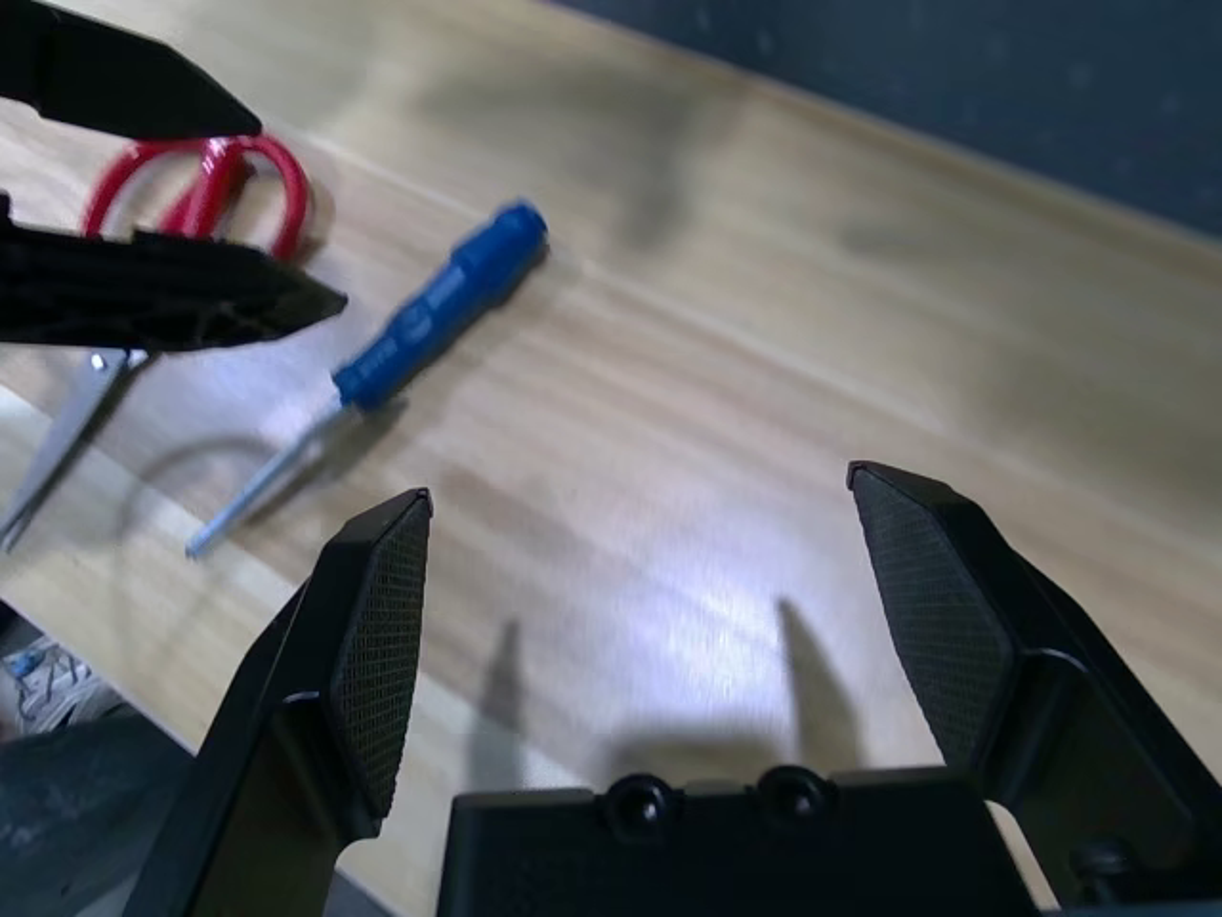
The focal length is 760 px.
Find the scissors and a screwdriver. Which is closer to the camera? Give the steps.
Scissors: at (201, 205), depth: about 24.6 cm
Screwdriver: at (485, 266), depth: about 21.5 cm
Comparison: 21.5 < 24.6
Closer: screwdriver
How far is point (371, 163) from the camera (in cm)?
24.9
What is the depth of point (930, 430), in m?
0.196
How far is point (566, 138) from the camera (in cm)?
24.6
